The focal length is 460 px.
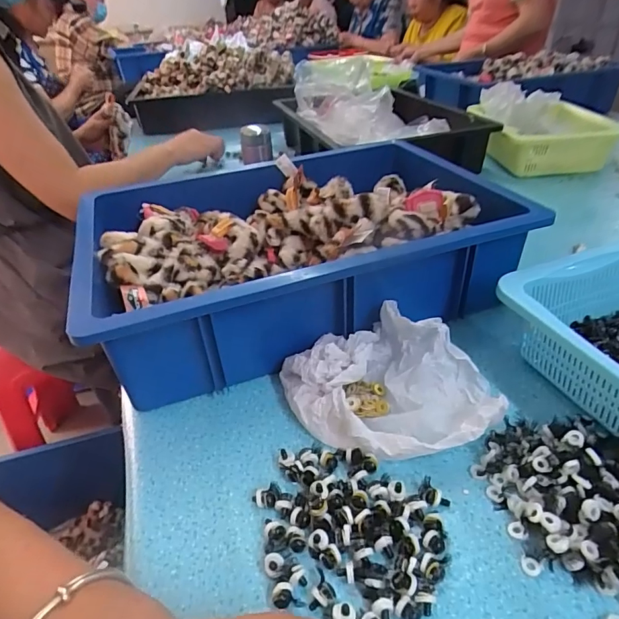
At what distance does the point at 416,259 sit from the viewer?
0.418 meters

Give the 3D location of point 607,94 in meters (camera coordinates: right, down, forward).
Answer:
(0.843, -0.609, 1.289)

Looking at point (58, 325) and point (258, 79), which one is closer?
point (58, 325)

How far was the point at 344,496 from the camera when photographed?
32.6 cm

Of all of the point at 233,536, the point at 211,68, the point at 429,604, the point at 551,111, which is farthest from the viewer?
the point at 211,68

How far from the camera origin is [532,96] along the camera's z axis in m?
1.058

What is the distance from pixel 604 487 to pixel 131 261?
1.442ft

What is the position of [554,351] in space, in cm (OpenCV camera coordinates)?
(20.8, 3.6, 38.7)

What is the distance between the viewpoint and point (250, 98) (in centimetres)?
114.9

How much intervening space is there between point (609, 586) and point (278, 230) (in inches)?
16.29

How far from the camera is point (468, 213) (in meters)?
0.475

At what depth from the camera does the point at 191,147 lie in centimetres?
88.8

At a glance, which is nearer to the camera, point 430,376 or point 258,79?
point 430,376

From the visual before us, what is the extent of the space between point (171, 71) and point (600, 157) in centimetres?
107.8

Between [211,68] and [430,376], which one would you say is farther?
[211,68]

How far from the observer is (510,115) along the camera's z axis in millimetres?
1081

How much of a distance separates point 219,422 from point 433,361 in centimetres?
19.4

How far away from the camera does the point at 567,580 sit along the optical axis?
11.06 inches

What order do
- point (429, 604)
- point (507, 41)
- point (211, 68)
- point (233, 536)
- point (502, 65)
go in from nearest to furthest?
point (429, 604)
point (233, 536)
point (211, 68)
point (502, 65)
point (507, 41)

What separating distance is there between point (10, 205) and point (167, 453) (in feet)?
1.970

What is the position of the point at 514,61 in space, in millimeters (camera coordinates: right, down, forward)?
(632, -764, 1401)

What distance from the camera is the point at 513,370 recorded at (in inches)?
17.35

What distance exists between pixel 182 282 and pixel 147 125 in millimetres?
872
